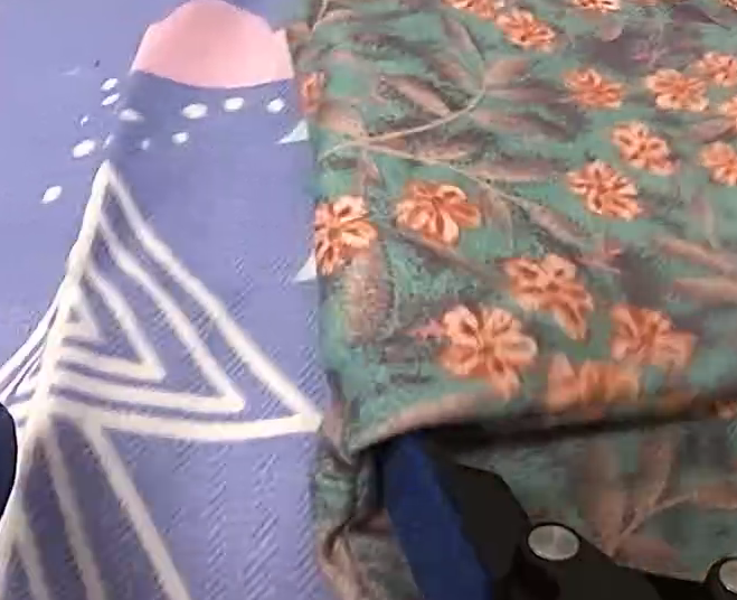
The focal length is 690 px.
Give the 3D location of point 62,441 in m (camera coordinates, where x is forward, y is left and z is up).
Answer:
(0.124, 0.059, -0.029)

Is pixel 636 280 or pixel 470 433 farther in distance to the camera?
pixel 636 280

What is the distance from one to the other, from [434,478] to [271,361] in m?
0.06

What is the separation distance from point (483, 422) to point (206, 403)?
0.187ft

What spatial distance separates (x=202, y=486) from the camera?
0.13m

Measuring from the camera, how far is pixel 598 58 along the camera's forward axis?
20.0 centimetres

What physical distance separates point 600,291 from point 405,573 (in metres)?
0.07

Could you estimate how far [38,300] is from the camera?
0.546 feet

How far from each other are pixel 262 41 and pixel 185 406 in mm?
134

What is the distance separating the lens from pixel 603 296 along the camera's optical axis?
142mm

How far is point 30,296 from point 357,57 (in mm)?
109

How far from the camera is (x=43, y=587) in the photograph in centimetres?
10.7

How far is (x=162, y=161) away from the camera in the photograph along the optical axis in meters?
0.18

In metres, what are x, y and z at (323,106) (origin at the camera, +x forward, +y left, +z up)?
(0.174, 0.011, 0.050)

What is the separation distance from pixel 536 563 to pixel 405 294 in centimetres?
7.0

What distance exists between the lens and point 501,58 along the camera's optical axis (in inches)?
7.51

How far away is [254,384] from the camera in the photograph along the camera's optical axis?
5.66 inches

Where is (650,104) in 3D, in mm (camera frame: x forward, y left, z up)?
(189, -87, 55)

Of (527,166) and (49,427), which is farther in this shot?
(527,166)

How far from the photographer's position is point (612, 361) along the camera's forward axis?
0.435 ft

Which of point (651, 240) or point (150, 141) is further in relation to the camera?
point (150, 141)

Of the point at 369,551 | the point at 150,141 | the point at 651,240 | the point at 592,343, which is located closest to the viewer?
the point at 369,551

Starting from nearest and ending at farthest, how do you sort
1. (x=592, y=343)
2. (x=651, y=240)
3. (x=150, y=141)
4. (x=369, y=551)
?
(x=369, y=551), (x=592, y=343), (x=651, y=240), (x=150, y=141)
